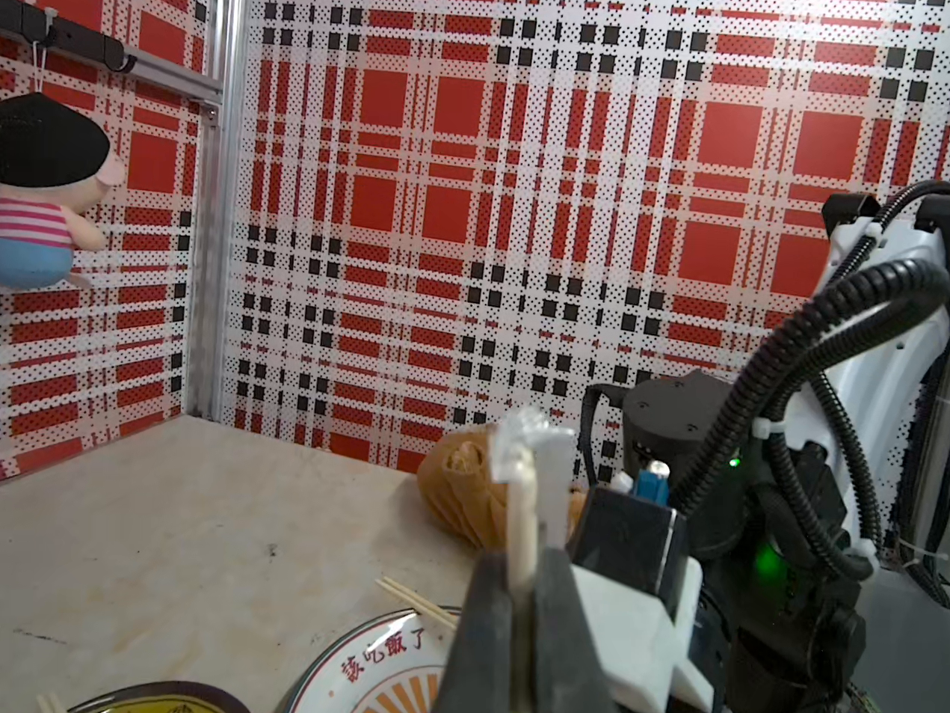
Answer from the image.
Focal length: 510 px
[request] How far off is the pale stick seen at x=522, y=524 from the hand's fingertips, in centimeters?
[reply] 2.0 centimetres
